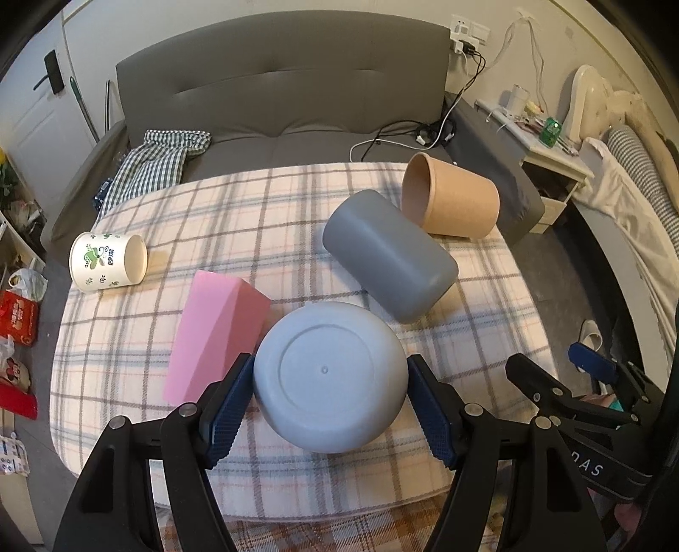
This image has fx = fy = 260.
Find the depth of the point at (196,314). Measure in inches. About 6.3 inches from the camera.
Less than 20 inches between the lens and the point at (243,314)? yes
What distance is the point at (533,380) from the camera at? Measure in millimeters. The point at (533,380) sits about 109 millimeters away.
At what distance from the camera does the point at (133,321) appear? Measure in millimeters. The camera is 215 millimeters from the point at (133,321).
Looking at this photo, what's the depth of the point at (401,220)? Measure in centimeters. It's roughly 19.6 centimeters from the lens.
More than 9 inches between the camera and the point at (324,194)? yes
